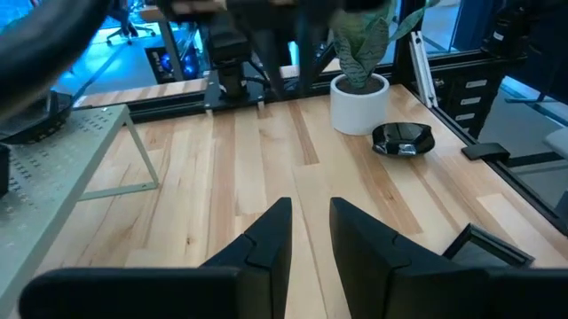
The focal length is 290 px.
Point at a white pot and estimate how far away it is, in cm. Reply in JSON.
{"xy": [358, 110], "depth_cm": 46.0}
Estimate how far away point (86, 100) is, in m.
0.706
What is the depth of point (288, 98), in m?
0.609
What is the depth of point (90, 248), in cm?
35.9
